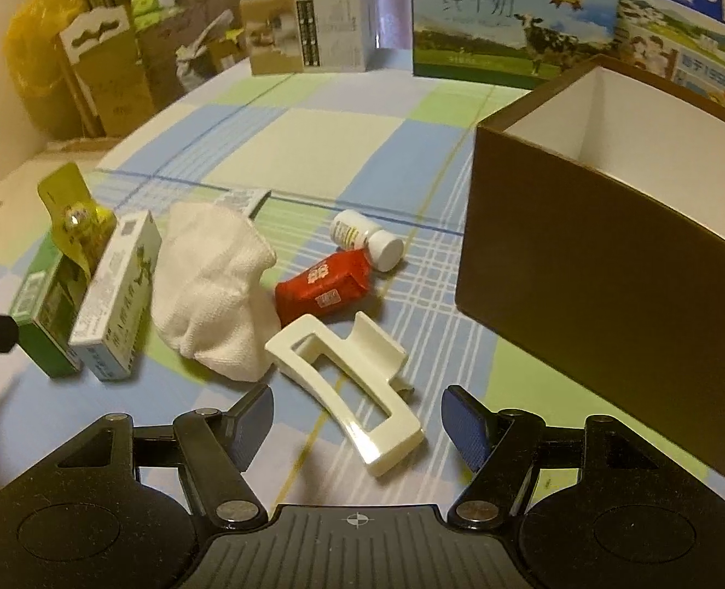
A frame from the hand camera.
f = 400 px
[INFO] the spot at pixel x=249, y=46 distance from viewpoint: 527 mm
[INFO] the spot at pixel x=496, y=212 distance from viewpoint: 182 mm
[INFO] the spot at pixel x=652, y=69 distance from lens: 401 mm
